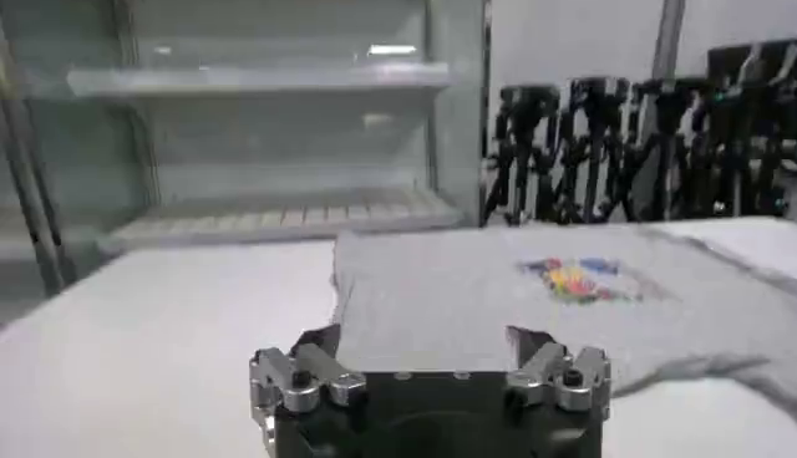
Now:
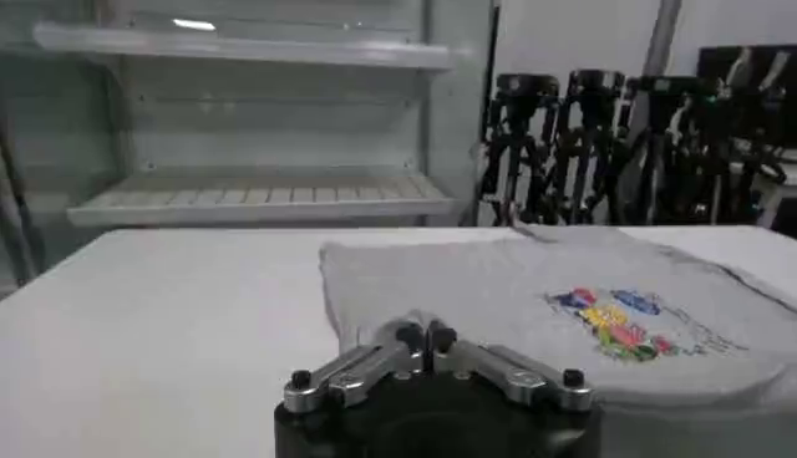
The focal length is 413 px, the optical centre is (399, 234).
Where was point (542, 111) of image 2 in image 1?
[545, 121]
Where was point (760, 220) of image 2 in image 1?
[785, 215]
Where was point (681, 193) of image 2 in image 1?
[697, 193]
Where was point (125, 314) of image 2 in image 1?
[140, 321]
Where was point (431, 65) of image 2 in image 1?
[433, 82]
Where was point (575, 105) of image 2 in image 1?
[580, 112]
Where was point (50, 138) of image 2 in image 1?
[82, 175]
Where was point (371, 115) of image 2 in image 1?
[380, 136]
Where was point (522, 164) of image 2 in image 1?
[530, 174]
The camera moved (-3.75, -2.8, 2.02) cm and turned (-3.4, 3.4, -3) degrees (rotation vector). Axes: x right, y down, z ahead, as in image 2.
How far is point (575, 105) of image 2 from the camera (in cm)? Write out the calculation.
Match in image 1: (580, 112)
Lens distortion: small
Corrected for the turn = (580, 112) rotated by (3.4, -3.4, 3) degrees = (561, 97)
Disparity in x = 561 − 575 = -14 px
Pixels from centre = 561 − 399 = 162 px
Depth = (focal length × move right − pixels from centre × move ahead) / disparity = (413 × (-3.75) − 162 × 2.02) / (-14) = (-1548.75 − 327.24) / (-14) = -1875.99 / (-14) = 134.0 cm
